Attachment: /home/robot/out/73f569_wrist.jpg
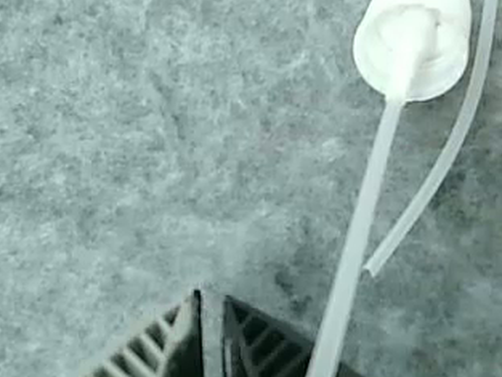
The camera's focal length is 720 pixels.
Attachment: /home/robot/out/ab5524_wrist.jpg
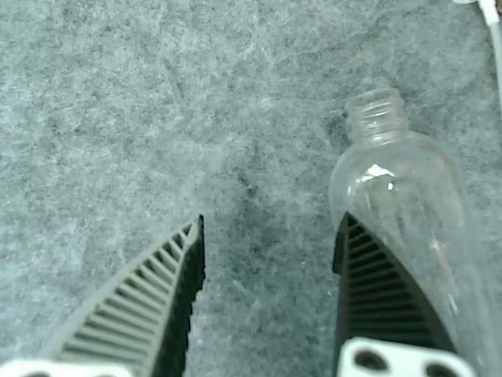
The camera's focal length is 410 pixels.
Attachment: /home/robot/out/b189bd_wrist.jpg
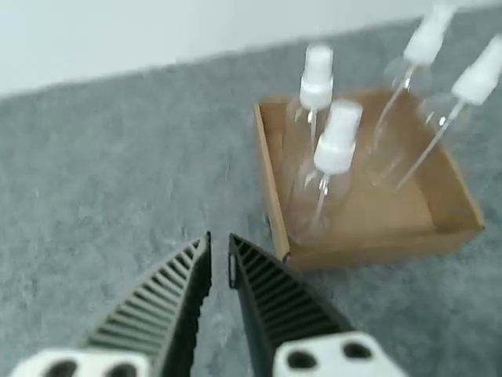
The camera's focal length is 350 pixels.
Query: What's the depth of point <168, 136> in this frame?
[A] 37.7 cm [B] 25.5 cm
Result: A
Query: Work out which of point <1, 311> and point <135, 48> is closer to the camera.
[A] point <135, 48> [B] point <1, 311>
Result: B
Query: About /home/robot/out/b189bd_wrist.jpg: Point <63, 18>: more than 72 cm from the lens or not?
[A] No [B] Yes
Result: A
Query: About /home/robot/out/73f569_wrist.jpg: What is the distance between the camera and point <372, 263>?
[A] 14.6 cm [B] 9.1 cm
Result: A
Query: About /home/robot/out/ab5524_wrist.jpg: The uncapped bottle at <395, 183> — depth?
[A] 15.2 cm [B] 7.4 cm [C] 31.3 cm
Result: A
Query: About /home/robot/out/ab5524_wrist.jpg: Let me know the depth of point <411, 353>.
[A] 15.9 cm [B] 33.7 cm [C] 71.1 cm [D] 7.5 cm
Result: D
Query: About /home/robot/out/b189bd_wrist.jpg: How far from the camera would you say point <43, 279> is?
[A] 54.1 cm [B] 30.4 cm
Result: B
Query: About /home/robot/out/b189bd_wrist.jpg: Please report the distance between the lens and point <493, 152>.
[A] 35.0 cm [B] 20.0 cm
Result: A
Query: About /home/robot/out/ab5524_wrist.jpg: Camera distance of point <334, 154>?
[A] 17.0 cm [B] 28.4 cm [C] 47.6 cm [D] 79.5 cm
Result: A
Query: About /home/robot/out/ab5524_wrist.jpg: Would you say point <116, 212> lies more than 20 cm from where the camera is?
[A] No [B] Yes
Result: A
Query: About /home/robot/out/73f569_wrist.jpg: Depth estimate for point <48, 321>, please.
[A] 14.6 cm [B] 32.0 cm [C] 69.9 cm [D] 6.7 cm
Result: A
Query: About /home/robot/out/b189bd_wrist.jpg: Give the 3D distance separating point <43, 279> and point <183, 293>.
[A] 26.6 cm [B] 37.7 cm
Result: A
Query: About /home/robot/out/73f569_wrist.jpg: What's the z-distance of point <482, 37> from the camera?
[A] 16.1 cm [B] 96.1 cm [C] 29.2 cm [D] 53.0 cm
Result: A
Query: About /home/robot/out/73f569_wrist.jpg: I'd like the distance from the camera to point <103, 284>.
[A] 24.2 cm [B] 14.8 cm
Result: B
